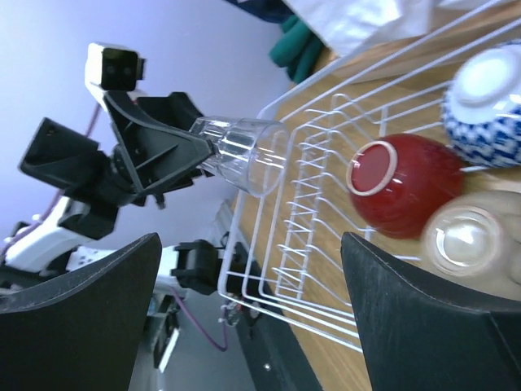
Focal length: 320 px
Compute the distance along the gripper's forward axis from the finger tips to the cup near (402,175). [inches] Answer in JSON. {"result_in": 4.9}
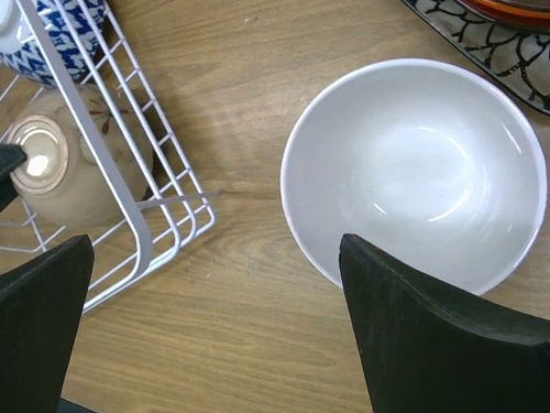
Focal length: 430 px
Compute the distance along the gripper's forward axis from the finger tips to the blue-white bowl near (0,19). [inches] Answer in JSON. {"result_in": 8.9}
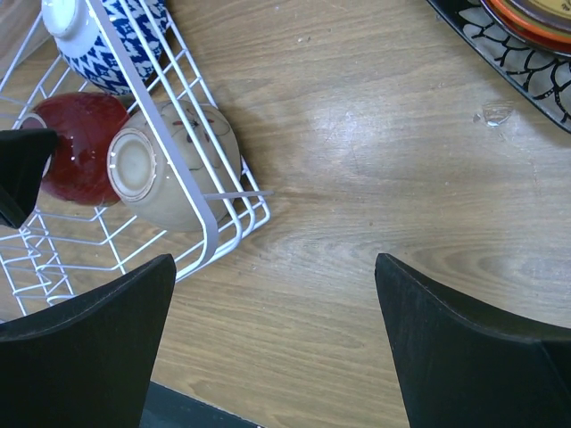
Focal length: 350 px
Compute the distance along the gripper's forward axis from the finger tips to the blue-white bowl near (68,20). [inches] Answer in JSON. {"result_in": 8.4}
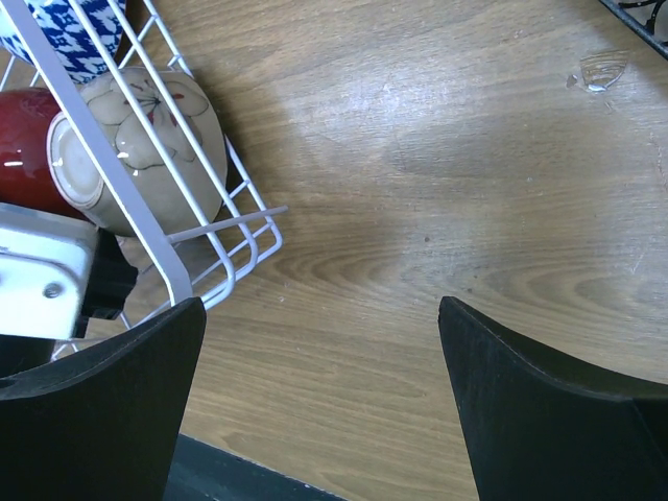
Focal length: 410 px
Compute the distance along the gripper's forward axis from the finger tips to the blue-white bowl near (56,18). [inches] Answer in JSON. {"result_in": 7.0}
